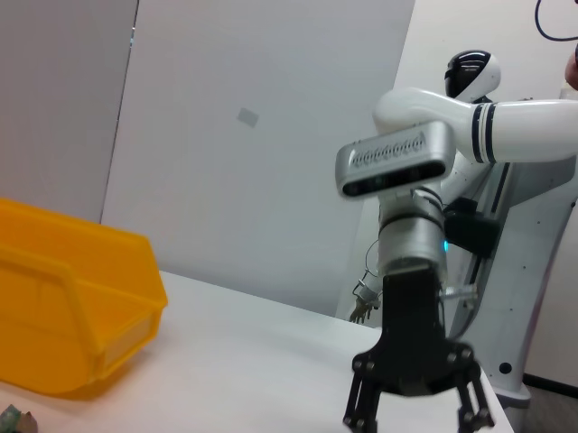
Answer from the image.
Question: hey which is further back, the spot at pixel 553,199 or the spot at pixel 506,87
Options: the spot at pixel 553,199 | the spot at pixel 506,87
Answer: the spot at pixel 506,87

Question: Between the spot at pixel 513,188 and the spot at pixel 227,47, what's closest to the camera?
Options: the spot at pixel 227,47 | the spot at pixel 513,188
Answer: the spot at pixel 227,47

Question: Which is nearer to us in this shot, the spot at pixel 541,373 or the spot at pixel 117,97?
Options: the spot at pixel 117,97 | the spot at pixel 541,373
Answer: the spot at pixel 117,97

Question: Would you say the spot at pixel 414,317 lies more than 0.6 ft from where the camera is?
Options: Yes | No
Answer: Yes

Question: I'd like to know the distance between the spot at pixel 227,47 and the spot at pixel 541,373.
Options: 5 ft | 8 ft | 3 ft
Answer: 8 ft

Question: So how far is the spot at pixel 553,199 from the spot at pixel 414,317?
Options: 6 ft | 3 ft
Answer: 6 ft

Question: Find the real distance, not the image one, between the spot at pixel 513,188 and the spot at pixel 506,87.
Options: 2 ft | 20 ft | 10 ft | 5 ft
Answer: 2 ft

